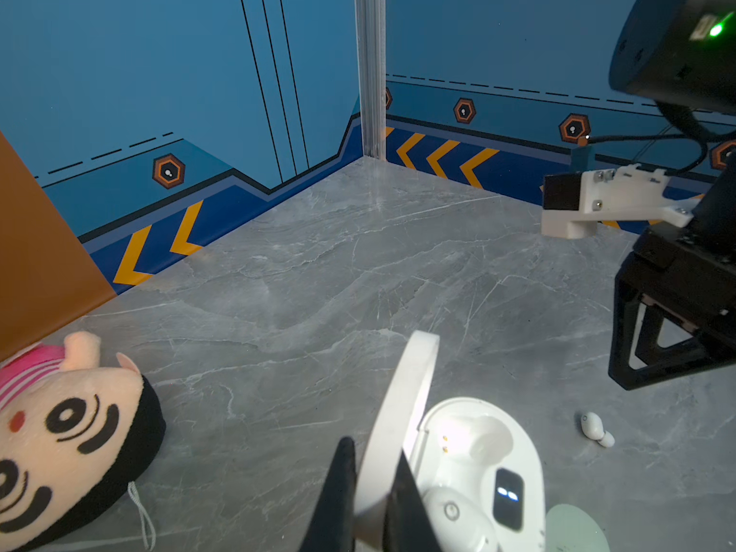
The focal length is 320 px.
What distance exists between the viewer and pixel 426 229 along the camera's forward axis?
524mm

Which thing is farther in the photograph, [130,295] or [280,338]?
[130,295]

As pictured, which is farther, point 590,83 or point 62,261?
point 590,83

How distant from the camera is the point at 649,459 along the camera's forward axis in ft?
0.891

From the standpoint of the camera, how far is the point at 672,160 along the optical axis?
0.476 metres

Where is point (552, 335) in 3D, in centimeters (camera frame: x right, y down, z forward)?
(20.9, 6.3, 36.4)

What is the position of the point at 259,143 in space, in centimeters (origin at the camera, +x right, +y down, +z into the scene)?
(-19.2, -21.8, 56.7)

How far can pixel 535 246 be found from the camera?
0.482m

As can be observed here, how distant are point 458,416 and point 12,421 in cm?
29.9

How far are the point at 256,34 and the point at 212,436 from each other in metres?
0.529

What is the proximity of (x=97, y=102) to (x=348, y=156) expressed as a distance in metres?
0.474

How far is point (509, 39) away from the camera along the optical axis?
0.528m

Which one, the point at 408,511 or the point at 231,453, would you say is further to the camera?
the point at 231,453

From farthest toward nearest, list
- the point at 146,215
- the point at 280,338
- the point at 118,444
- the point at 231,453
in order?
1. the point at 146,215
2. the point at 280,338
3. the point at 231,453
4. the point at 118,444

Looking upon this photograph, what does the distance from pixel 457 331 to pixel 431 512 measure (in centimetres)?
30.0

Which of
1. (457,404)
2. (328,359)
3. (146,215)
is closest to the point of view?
(457,404)

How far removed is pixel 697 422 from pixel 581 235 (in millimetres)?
214

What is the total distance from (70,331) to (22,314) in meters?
0.056

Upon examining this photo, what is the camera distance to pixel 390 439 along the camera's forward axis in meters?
0.078

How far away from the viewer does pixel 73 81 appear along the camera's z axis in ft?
1.182

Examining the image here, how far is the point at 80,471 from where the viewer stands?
0.720 ft

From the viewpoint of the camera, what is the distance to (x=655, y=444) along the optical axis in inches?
10.97

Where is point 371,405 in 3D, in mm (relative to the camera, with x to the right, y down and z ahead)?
(3, 117, 316)
